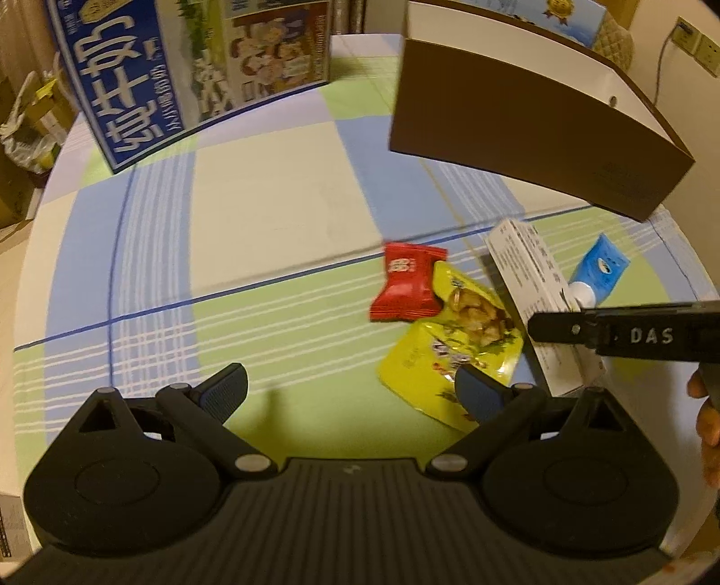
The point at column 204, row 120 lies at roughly 304 mm from the camera.
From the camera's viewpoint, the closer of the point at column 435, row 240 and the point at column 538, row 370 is the point at column 538, row 370.
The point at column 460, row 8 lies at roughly 327 mm from the camera.
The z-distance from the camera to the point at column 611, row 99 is 341 mm.
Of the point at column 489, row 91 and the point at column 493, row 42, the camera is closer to the point at column 489, row 91.
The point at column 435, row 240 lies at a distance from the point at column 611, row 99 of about 430 mm.
